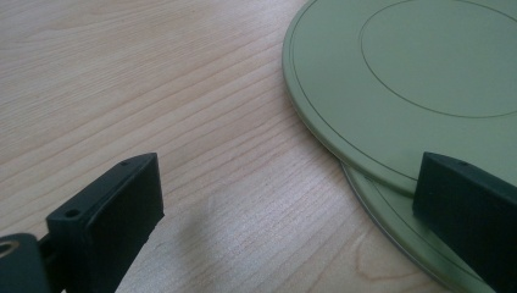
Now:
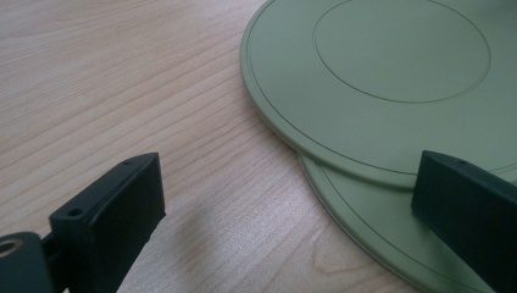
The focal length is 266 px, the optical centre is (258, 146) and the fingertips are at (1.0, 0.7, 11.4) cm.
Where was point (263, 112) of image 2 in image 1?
[300, 108]
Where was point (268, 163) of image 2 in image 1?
[308, 164]
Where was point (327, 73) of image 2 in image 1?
[371, 75]
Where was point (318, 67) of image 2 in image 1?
[360, 67]
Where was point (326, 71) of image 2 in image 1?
[369, 72]
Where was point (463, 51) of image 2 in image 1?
out of view
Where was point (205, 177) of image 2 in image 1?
[244, 176]
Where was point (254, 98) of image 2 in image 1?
[292, 93]
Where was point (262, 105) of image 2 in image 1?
[300, 101]
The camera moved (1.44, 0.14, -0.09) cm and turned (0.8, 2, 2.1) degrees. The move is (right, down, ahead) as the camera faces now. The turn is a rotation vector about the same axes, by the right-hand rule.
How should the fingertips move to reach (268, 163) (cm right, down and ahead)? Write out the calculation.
Match in image 1: (308, 164)
Lens distortion: small
Corrected for the turn = (308, 164) rotated by (-0.8, -2, -2.1) degrees = (299, 166)
Parallax in x = 299 - 268 = 31 px
Pixels from centre = 299 - 258 = 41 px
Depth = (focal length * move right - pixels from centre * move ahead) / parallax = (266 * 1.44 - 41 * (-0.09)) / 31 = (383.04 - (-3.69)) / 31 = 386.73 / 31 = 12.5 cm
Right of the camera = (x - centre x) * depth / focal length = (268 - 258) * 12.5 / 266 = 0.5 cm
Down from the camera = (y - centre y) * depth / focal length = (163 - 146) * 12.5 / 266 = 0.8 cm
From the fingertips = (right, down, depth) - fingertips = (0.5, 0.8, 12.5) - (1.0, 0.7, 11.4) = (-0.5, 0.1, 1.1) cm
Between the fingers? maybe
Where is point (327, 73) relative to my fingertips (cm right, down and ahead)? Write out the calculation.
Match in image 1: (371, 75)
Lens distortion: small
Corrected for the turn = (371, 75) rotated by (-0.8, -2, -2.1) degrees = (357, 76)
Parallax in x = 357 - 327 = 30 px
Pixels from centre = 357 - 258 = 99 px
Depth = (focal length * move right - pixels from centre * move ahead) / parallax = (266 * 1.44 - 99 * (-0.09)) / 30 = (383.04 - (-8.91)) / 30 = 391.95 / 30 = 13.1 cm
Right of the camera = (x - centre x) * depth / focal length = (327 - 258) * 13.1 / 266 = 3.4 cm
Down from the camera = (y - centre y) * depth / focal length = (73 - 146) * 13.1 / 266 = -3.6 cm
From the fingertips = (right, down, depth) - fingertips = (3.4, -3.6, 13.1) - (1.0, 0.7, 11.4) = (2.4, -4.3, 1.7) cm
Between the fingers? no
